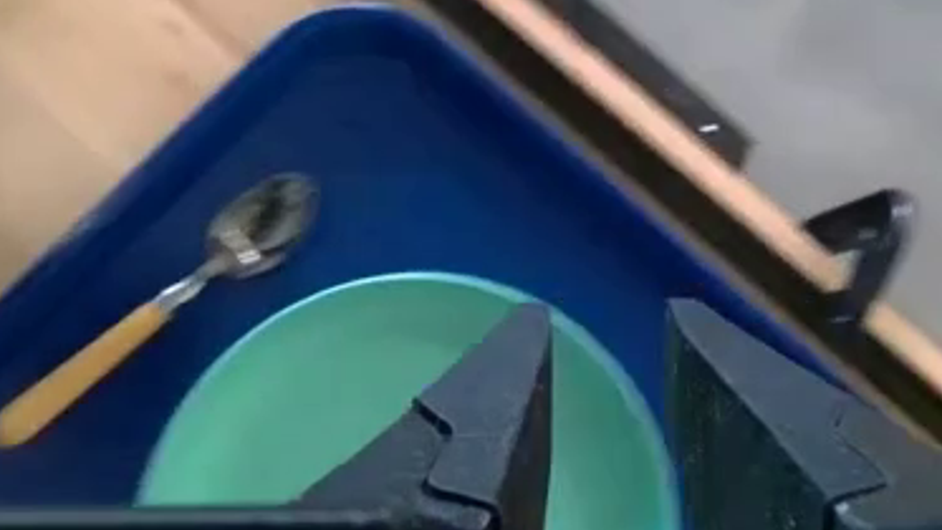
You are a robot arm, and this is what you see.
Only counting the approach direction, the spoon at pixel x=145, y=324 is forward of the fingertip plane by 271 millimeters.
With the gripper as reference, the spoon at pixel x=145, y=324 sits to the left.
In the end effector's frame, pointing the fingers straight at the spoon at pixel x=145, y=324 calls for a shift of 211 millimeters to the left and 153 millimeters down.
